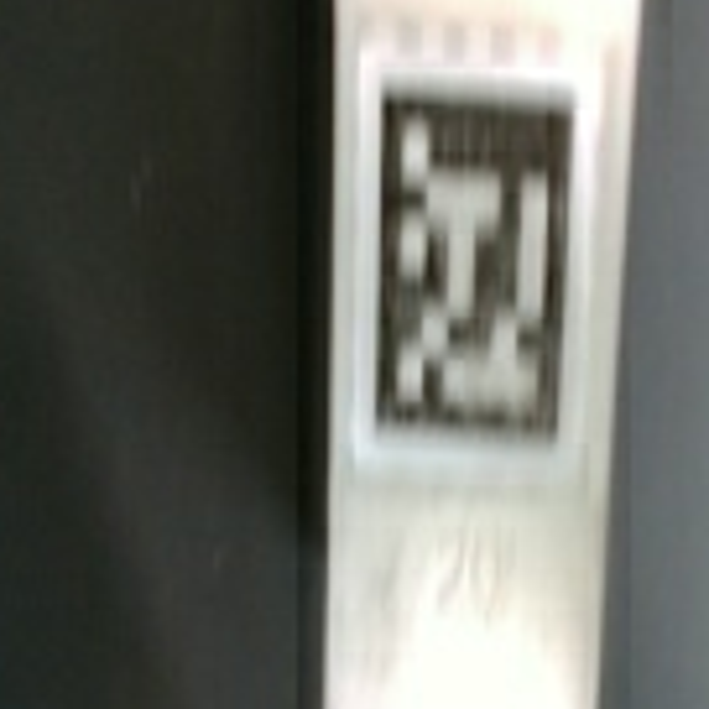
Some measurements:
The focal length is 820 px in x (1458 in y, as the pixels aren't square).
<question>From the camera, how far is the tagged leg at (492, 289) in centimetres? Digits only.</question>
<answer>8.4</answer>
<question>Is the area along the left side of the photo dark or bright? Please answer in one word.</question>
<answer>Dark</answer>
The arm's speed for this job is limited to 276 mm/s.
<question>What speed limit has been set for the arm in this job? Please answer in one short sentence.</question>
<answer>The arm's speed is limited to 276 mm/s.</answer>
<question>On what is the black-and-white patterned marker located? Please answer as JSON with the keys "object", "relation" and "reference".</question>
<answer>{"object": "patterned marker", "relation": "on", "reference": "pale upright bar"}</answer>
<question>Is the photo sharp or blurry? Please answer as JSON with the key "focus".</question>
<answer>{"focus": "blurry"}</answer>
